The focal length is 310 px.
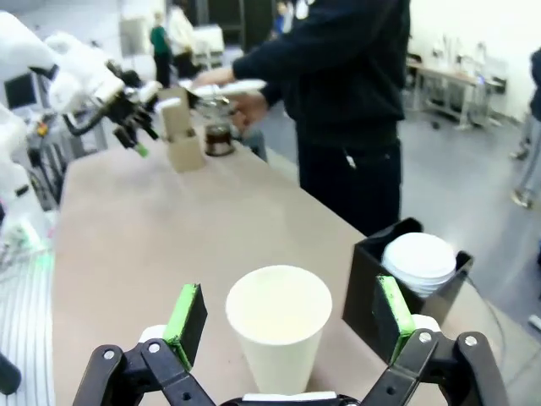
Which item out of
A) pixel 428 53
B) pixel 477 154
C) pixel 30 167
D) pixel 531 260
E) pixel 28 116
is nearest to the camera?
pixel 531 260

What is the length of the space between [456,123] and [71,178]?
496.3cm

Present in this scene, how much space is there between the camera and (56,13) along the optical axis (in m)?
3.944

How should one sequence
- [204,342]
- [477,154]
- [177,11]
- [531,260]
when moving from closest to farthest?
[204,342] < [531,260] < [477,154] < [177,11]

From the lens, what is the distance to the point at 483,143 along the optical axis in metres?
3.386

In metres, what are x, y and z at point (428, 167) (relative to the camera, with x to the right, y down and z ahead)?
(1.562, -0.419, 2.767)

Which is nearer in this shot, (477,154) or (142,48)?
(477,154)

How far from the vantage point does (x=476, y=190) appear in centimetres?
238.7

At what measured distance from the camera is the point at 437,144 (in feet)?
10.799

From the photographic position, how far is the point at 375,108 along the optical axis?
0.638 m

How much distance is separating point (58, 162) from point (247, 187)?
93.80 inches

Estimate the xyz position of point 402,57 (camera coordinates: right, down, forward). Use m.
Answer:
(0.309, -0.356, 0.614)

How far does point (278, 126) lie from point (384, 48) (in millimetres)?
3107

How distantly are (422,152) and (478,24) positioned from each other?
10.138 feet

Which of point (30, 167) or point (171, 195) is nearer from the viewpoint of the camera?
point (171, 195)

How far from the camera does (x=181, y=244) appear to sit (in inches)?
22.77

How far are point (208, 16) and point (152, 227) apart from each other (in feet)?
20.640

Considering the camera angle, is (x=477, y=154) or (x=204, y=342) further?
(x=477, y=154)

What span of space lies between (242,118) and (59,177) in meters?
2.243

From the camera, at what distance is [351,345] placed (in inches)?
15.05

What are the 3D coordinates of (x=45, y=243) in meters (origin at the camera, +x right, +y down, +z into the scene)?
(-0.735, 0.108, 0.807)

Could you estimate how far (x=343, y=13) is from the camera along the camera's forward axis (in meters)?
0.503

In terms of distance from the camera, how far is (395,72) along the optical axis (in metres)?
0.621
